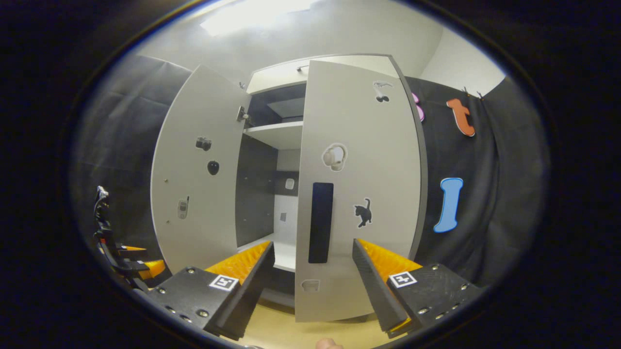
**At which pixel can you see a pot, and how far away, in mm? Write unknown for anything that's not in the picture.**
unknown

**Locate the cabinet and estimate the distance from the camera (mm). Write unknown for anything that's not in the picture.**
(x=279, y=77), 437 mm

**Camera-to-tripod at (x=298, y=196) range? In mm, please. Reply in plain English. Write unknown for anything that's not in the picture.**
unknown

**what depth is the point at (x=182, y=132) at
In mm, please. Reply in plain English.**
About 245 mm.

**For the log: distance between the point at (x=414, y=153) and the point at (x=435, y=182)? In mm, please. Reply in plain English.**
469 mm or so.

